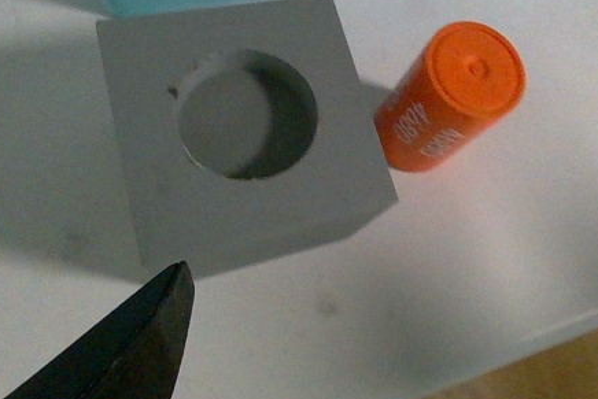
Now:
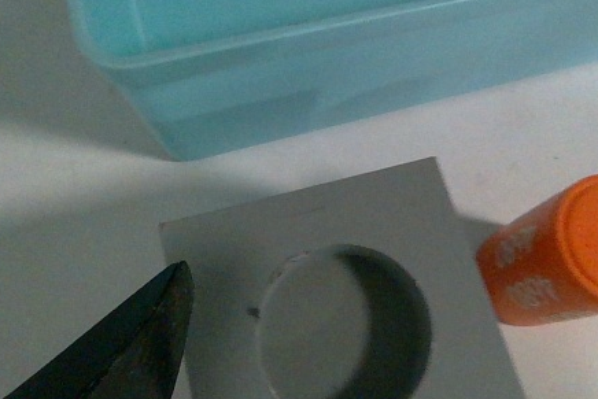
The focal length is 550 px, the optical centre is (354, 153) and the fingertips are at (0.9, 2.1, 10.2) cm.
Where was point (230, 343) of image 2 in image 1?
[152, 112]
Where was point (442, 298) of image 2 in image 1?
[327, 96]
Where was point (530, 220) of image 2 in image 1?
[412, 66]
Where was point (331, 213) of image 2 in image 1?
[240, 26]
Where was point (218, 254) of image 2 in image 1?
[144, 46]
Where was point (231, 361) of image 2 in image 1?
[152, 124]
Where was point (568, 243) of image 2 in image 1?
[435, 70]
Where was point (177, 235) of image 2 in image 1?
[111, 30]
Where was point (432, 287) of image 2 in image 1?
[319, 84]
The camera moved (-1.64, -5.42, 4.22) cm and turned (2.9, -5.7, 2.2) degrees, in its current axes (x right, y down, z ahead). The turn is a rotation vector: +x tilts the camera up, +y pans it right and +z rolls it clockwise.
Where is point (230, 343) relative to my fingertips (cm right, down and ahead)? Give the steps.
Match in image 1: (152, 112)
Lens distortion: small
Corrected for the turn = (152, 112) rotated by (-2.9, 5.7, -2.2) degrees = (212, 147)
Disparity in y = 147 - 343 = -196 px
Pixels from centre = 147 - 153 = -6 px
Depth = (focal length × move down - pixels from centre × move ahead) / disparity = (550 × (-5.42) - (-6) × 4.22) / (-196) = (-2981 - (-25.32)) / (-196) = -2955.68 / (-196) = 15.1 cm
Right of the camera = (x - centre x) × depth / focal length = (230 - 354) × 15.1 / 550 = -3.4 cm
Down from the camera = (y - centre y) × depth / focal length = (343 - 153) × 15.1 / 550 = 5.2 cm
Offset = (right, down, depth) - fingertips = (-3.4, 5.2, 15.1) - (0.9, 2.1, 10.2) = (-4.3, 3.1, 4.9) cm
Would closing now pinch that exact spot? no
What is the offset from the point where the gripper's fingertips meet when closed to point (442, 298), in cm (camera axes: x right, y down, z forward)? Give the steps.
Match in image 1: (327, 96)
Lens distortion: small
Corrected for the turn = (327, 96) rotated by (-2.9, 5.7, -2.2) degrees = (380, 124)
Disparity in y = 124 - 298 = -174 px
Pixels from centre = 124 - 153 = -29 px
Depth = (focal length × move down - pixels from centre × move ahead) / disparity = (550 × (-5.42) - (-29) × 4.22) / (-174) = (-2981 - (-122.38)) / (-174) = -2858.62 / (-174) = 16.4 cm
Right of the camera = (x - centre x) × depth / focal length = (442 - 354) × 16.4 / 550 = 2.6 cm
Down from the camera = (y - centre y) × depth / focal length = (298 - 153) × 16.4 / 550 = 4.3 cm
Offset = (right, down, depth) - fingertips = (2.6, 4.3, 16.4) - (0.9, 2.1, 10.2) = (1.7, 2.2, 6.2) cm
Would closing now pinch that exact spot? no
